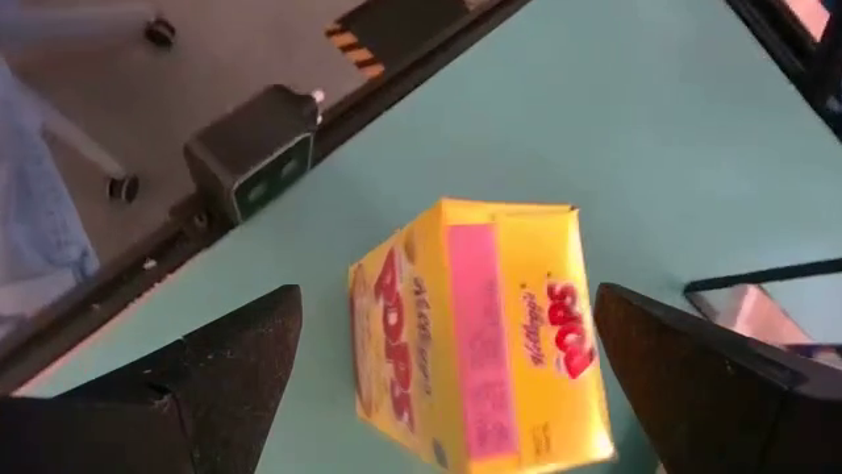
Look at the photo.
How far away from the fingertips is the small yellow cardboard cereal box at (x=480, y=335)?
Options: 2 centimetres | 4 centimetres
2 centimetres
